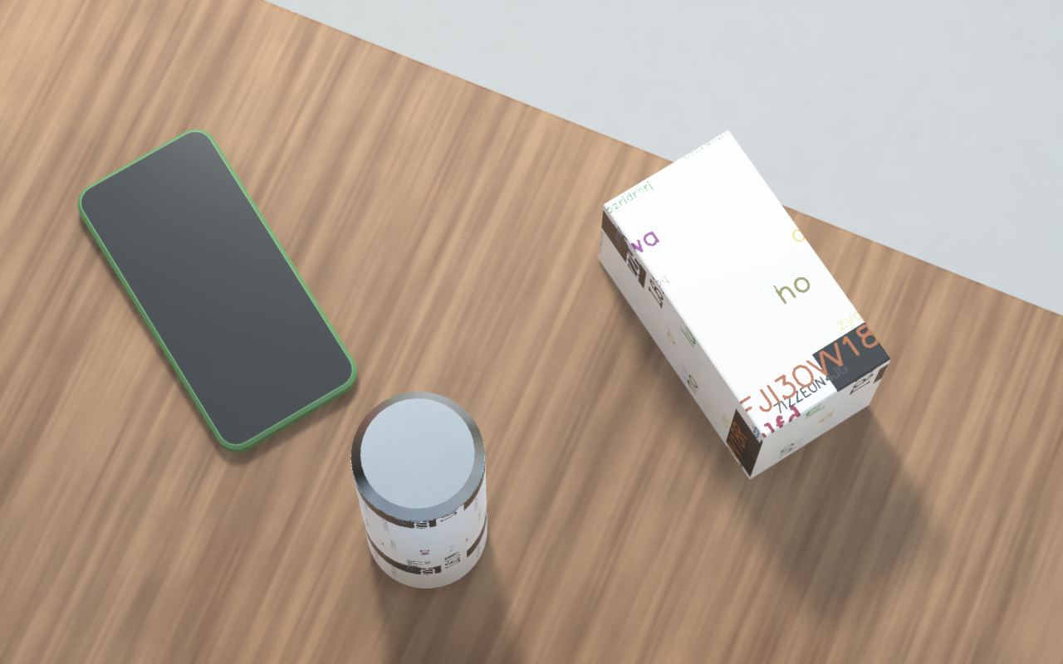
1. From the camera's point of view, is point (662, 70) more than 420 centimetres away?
No
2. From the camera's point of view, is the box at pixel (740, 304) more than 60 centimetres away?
Yes
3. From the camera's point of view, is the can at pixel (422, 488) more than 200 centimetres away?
No
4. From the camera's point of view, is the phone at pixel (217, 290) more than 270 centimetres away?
No
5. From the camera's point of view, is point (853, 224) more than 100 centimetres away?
Yes
